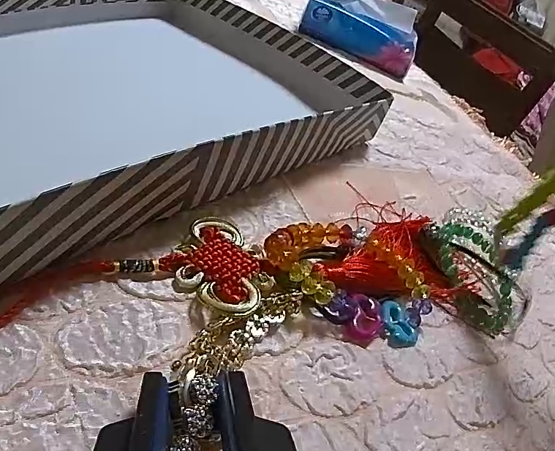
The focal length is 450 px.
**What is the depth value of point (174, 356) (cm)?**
around 13.7 centimetres

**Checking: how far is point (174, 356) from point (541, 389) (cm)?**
around 19.0 centimetres

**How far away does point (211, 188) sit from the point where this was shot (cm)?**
around 18.9 centimetres

